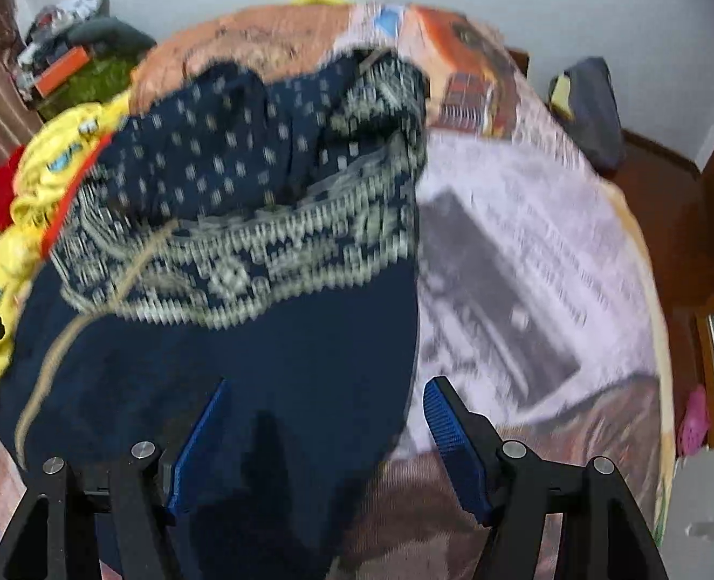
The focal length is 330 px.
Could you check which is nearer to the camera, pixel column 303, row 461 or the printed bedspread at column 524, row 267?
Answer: The nearer one is pixel column 303, row 461.
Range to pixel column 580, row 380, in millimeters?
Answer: Maybe 159 mm.
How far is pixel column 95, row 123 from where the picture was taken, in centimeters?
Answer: Pixel column 95, row 123 sits about 41.4 cm away.
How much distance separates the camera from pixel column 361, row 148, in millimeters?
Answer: Looks like 260 mm.
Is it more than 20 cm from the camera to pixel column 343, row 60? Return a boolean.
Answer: true
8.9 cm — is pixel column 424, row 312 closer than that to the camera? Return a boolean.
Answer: false
